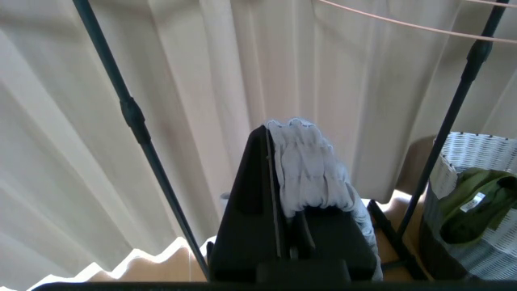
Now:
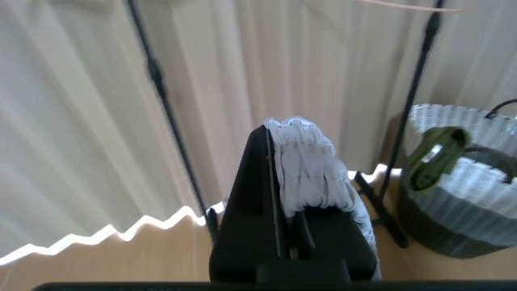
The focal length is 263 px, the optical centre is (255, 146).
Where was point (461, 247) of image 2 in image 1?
out of view
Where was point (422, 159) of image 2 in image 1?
[461, 208]
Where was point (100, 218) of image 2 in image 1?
[84, 257]
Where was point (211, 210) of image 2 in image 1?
[208, 244]
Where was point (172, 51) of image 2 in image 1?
[154, 82]
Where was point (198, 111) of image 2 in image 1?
[189, 147]
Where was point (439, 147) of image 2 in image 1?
[481, 195]
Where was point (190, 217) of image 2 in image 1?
[185, 250]
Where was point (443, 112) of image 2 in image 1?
[475, 142]
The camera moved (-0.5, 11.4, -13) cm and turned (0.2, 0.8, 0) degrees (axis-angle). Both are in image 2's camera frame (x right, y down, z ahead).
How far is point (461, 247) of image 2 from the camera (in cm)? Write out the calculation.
In image 1: out of view, so can't triangulate
Estimated depth ≈ 92.5 cm
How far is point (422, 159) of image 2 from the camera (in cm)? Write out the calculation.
In image 1: (461, 208)
Lens distortion: small
Corrected for the turn = (461, 208) rotated by (-0.2, -0.8, 0) degrees = (455, 208)
Shift in y = 208 - 159 = 49 px
Pixels from centre = 208 - 146 = 62 px
Depth = (focal length * move down - pixels from centre * move ahead) / shift = (263 * 11.4 - 62 * (-13)) / 49 = (2998.2 - (-806)) / 49 = 3804.2 / 49 = 77.6 cm
